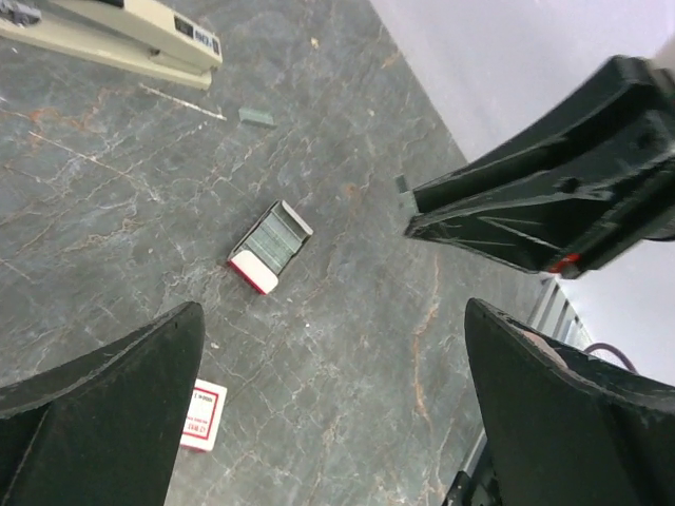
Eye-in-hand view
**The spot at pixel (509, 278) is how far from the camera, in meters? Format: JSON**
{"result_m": 0.598}

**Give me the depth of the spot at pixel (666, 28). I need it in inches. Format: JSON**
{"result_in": 19.3}

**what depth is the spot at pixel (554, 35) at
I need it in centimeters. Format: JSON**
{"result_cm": 55.0}

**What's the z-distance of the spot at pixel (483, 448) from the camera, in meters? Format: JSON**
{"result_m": 0.438}

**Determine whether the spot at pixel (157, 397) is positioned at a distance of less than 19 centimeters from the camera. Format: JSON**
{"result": true}

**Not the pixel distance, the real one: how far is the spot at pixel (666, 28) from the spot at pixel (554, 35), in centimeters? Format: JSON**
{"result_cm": 11.3}

